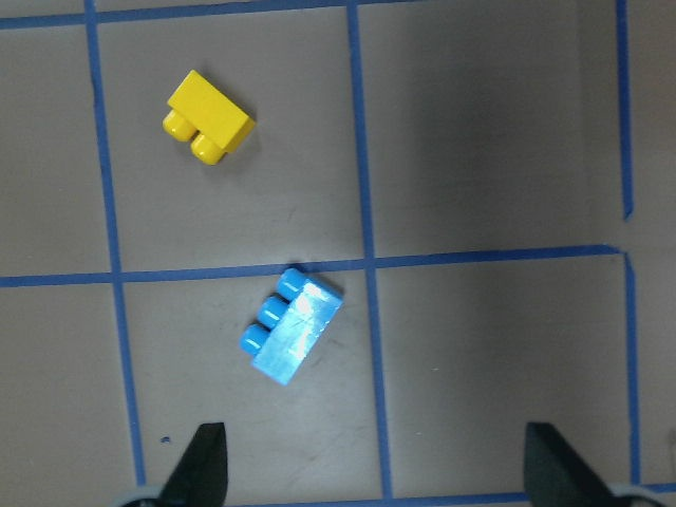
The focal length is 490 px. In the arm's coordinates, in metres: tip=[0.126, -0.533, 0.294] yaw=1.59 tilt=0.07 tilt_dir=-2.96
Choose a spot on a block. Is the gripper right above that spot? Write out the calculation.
Block: pixel (294, 319)
Going straight down, the gripper lands at: (360, 302)
Error right in the picture ≈ -0.060 m
Error up in the picture ≈ -0.010 m
Picture right, in the arm's axes = (cos(yaw), sin(yaw)) = (cos(1.59), sin(1.59)) = (-0.019, 1.000)
Picture up, in the arm's axes = (-sin(yaw), cos(yaw)) = (-1.000, -0.019)
Move = error right × picture right + error up × picture up = -0.060 × (-0.019, 1.000) + (-0.010) × (-1.000, -0.019) = (0.011, -0.060) m
Goal = tip + move = (0.126, -0.533) + (0.011, -0.060) = (0.137, -0.593) m
Distance to move = √(0.011² + (-0.060)²) = 0.061 m
Lined up (within 0.02 m)? 0.061 ≥ 0.02, so no
